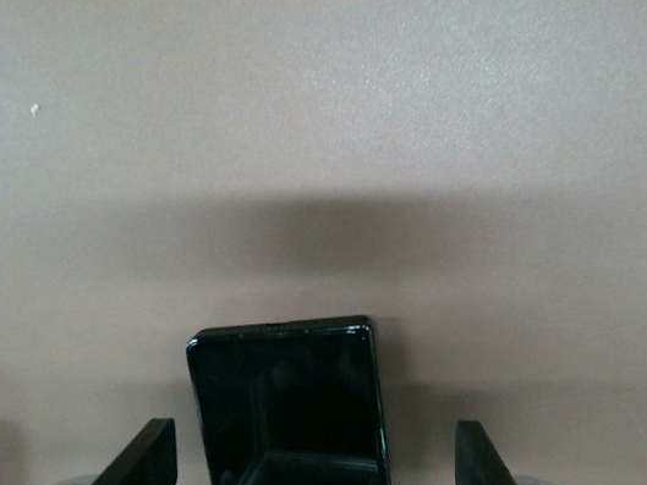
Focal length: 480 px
Looking through the camera, the point at (582, 54) is about 14.7 centimetres away.
From the viewpoint of this photo, the point at (314, 260) is 17.3 centimetres away.
In the real scene, the point at (27, 453) and the point at (103, 480) are separated by 12.0 centimetres, point to point.
The picture puts the point at (103, 480) at a depth of 11.7 centimetres.
